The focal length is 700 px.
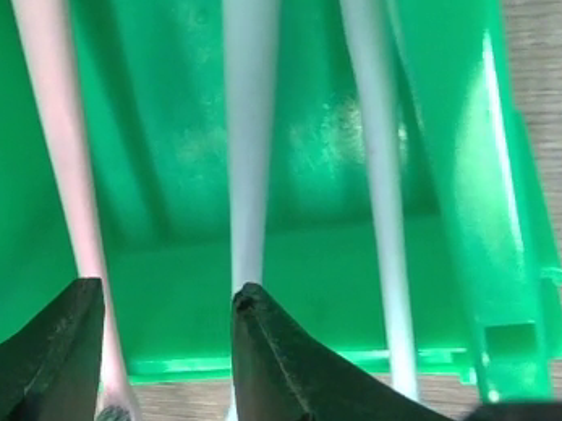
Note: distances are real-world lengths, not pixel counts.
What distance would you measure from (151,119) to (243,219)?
46mm

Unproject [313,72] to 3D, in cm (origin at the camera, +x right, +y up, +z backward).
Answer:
(0.7, 3.2, -16.7)

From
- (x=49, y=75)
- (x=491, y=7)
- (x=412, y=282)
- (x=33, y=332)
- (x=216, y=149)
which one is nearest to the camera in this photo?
(x=491, y=7)

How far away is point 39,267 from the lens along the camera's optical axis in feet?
0.552

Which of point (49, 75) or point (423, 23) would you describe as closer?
point (423, 23)

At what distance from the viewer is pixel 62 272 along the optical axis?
0.176 m

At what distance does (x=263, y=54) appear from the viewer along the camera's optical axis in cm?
13.4

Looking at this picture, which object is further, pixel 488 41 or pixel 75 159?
pixel 75 159

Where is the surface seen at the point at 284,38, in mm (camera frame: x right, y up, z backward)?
(0, 40, -163)

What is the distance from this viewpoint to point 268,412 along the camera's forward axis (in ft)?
0.299

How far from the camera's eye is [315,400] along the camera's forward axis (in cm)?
8.3

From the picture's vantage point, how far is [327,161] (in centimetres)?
18.0

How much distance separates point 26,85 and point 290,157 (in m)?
0.071

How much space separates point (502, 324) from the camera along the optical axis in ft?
0.340

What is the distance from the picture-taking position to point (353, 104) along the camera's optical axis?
0.170m

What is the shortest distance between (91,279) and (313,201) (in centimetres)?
6.9

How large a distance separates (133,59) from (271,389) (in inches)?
4.25

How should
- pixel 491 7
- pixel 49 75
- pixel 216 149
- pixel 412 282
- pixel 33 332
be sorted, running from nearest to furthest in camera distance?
1. pixel 491 7
2. pixel 33 332
3. pixel 49 75
4. pixel 412 282
5. pixel 216 149

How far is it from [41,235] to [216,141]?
0.051 metres

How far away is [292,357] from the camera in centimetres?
10.0

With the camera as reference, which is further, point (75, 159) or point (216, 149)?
point (216, 149)

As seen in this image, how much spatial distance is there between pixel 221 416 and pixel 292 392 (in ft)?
0.580

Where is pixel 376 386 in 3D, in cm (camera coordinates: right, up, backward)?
(1.2, -2.2, -9.1)
